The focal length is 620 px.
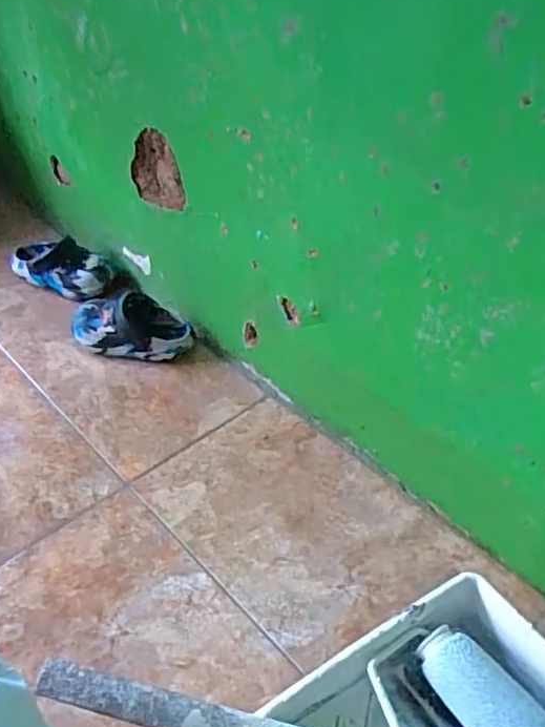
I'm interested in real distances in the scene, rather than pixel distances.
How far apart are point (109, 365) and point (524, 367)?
537 millimetres

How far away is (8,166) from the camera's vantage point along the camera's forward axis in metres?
1.05

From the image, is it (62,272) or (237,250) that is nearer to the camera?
(237,250)

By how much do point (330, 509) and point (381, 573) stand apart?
0.302ft

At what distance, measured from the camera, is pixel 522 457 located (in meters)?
0.57

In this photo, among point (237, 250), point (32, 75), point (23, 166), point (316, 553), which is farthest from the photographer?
point (23, 166)

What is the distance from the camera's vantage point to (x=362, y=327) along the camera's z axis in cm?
65.4

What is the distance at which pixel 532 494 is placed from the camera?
58.0 cm

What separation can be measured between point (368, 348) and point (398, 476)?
161mm

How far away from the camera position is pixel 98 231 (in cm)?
97.7

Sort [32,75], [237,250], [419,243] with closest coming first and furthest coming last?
[419,243] < [237,250] < [32,75]

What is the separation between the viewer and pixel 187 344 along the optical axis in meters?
0.86

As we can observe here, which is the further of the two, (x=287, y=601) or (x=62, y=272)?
(x=62, y=272)

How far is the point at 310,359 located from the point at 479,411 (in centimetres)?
22.9

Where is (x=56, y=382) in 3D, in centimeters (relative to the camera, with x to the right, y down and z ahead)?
(-29.5, 2.6, 82.8)

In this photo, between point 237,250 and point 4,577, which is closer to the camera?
point 4,577

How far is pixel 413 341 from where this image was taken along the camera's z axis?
61.1 centimetres

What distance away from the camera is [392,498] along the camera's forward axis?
70.4 centimetres

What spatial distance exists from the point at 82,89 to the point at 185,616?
0.69 meters

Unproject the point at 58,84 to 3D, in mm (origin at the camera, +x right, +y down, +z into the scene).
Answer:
(-299, -383, 892)

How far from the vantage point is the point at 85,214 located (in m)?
0.99

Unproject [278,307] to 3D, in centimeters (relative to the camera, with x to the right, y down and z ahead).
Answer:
(0.6, -6.4, 74.2)

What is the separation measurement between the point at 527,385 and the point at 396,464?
0.724 ft
